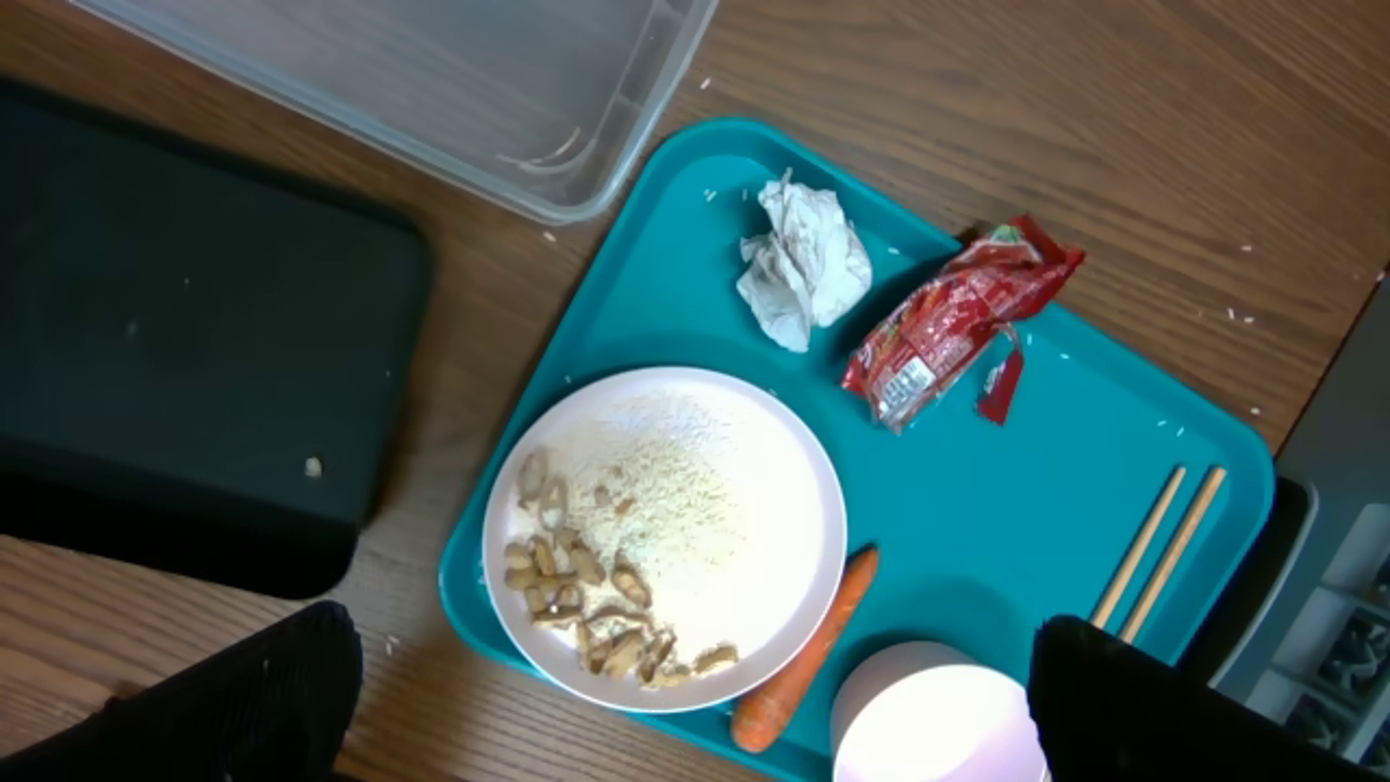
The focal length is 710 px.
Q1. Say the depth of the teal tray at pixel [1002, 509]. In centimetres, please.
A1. Roughly 40.2 centimetres.

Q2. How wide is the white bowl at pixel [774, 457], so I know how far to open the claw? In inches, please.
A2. Roughly 7.3 inches.

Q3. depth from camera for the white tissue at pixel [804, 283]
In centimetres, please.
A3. Roughly 32.7 centimetres.

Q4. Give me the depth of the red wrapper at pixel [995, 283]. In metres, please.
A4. Roughly 0.353 metres.

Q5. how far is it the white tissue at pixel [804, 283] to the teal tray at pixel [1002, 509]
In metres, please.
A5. Roughly 0.187 metres.

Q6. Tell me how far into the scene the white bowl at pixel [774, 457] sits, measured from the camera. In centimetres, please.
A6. Roughly 36.9 centimetres.

